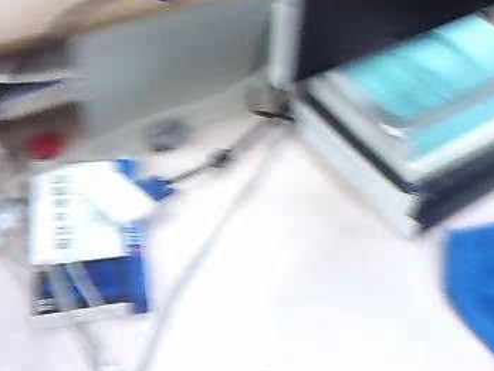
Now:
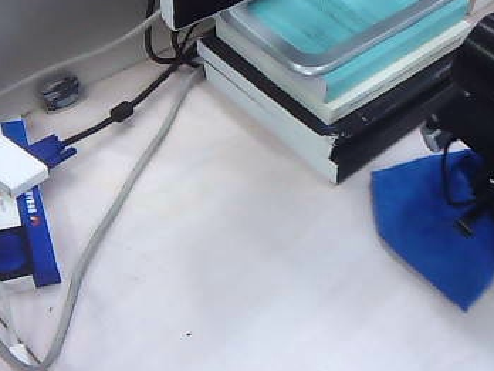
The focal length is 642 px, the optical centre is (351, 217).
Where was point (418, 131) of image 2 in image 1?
[493, 195]
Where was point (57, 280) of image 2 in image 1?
[147, 309]
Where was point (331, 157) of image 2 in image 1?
[408, 213]
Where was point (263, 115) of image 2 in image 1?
[346, 169]
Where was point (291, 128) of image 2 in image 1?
[372, 184]
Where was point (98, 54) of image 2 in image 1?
[202, 103]
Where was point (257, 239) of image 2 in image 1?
[332, 287]
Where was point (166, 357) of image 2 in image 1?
out of view
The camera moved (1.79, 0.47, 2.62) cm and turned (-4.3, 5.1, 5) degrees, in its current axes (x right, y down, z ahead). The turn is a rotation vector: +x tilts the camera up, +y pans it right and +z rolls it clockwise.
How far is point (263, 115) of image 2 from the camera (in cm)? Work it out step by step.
Match in image 1: (346, 169)
Lens distortion: small
With the camera's turn undone = (346, 169) rotated by (4.3, -5.1, -5) degrees = (282, 123)
Shift in x = 282 - 263 = 19 px
Pixels from centre = 282 - 351 = -69 px
Depth = (focal length · move right - pixels from centre · move ahead) / shift = (642 · 1.79 - (-69) · 2.62) / 19 = (1149.18 - (-180.78)) / 19 = 1329.96 / 19 = 70.0 cm
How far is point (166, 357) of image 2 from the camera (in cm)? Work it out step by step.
Match in image 1: out of view, so can't triangulate
Depth ≈ 53.8 cm
